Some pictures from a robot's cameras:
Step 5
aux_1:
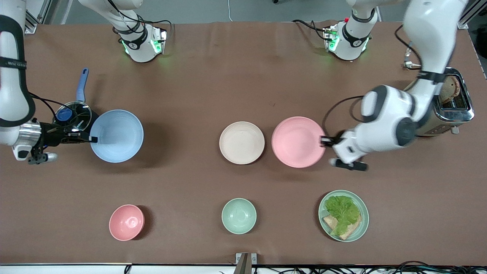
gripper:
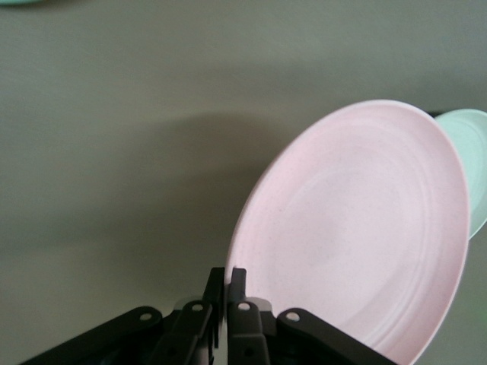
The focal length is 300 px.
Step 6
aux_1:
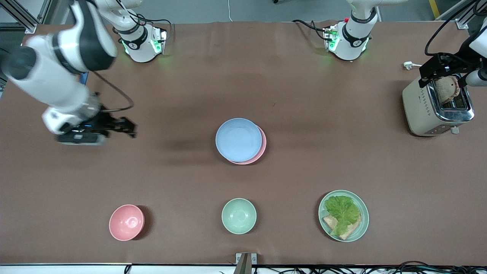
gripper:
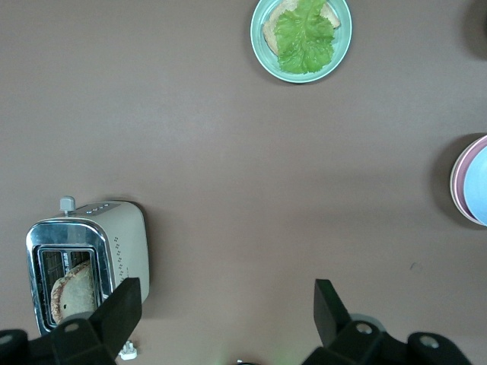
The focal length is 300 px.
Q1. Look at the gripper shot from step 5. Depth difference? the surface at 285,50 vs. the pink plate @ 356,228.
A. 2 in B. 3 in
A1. B.

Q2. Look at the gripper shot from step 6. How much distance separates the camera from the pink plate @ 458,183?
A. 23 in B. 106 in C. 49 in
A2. A.

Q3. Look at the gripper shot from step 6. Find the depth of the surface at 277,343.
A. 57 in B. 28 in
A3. B.

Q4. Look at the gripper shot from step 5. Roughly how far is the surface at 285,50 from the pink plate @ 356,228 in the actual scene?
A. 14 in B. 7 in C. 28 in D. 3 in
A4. B.

